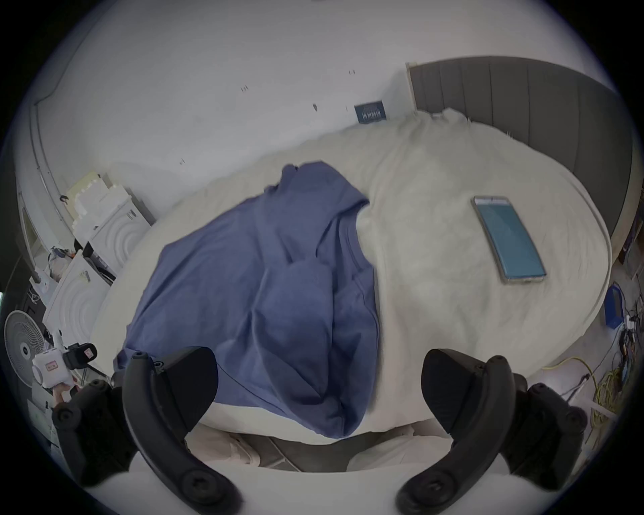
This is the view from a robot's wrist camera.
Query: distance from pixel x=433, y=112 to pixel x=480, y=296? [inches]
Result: Around 32.6 in.
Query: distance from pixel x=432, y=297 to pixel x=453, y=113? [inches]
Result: Around 29.1 in.
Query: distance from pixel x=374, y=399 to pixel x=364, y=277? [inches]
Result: Around 5.4 in.
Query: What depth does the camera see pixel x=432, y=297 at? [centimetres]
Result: It's roughly 18.8 cm from the lens.
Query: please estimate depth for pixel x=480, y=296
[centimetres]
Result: It's about 16.6 cm away.
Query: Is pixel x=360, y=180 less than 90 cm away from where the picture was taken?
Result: Yes.
